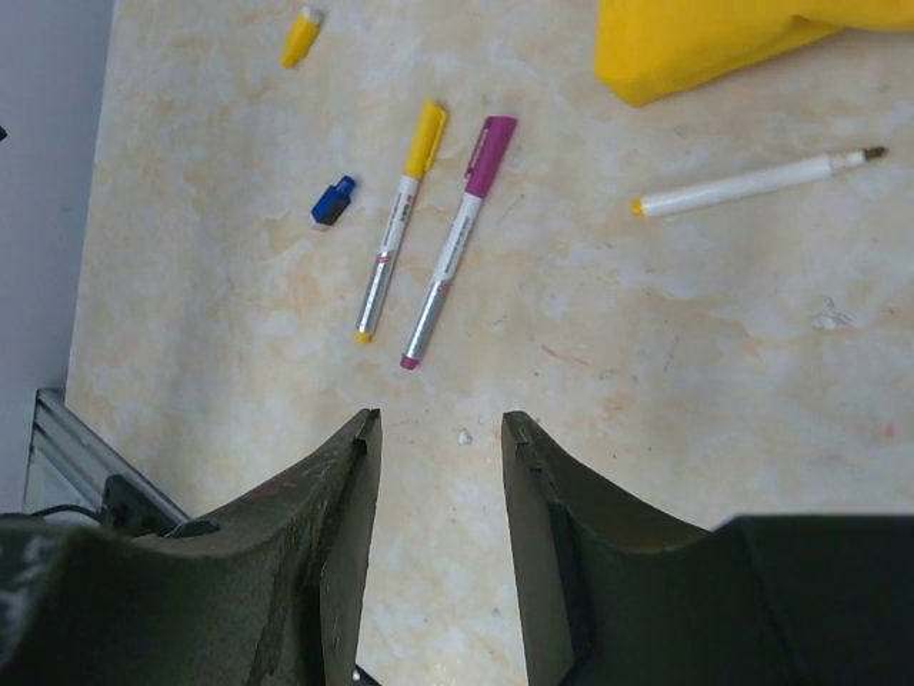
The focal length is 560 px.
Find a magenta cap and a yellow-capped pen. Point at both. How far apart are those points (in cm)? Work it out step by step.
Magenta cap: pixel (496, 132), depth ≈ 27.5 cm
Yellow-capped pen: pixel (433, 117), depth ≈ 29.9 cm
Offset across the image ≈ 3.6 cm
Depth offset = 29.9 - 27.5 = 2.4 cm
Straight-line distance = √(offset across the image² + depth offset²) = √(3.6² + 2.4²) = 4.3 cm
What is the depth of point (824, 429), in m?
0.203
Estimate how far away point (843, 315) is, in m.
0.200
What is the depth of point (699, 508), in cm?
22.9
